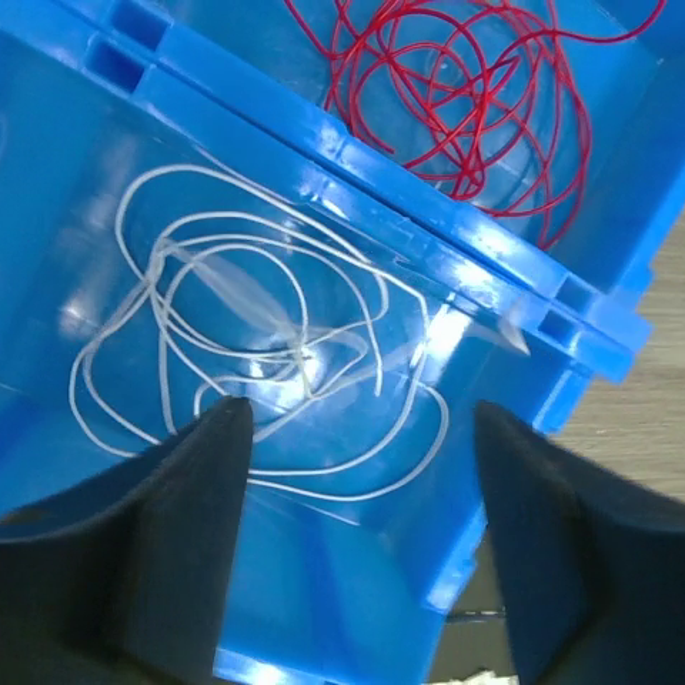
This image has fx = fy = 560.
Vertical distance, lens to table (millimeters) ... 255
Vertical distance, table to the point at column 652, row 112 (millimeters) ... 17
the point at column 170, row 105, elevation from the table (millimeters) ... 106
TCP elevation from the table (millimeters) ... 119
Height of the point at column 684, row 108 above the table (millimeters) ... 36
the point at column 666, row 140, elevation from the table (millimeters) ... 36
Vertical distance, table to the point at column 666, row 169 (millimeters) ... 45
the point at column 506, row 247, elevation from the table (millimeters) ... 109
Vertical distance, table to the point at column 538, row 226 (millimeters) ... 0
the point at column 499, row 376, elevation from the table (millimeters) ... 16
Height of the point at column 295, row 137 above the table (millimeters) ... 108
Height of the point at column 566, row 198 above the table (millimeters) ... 0
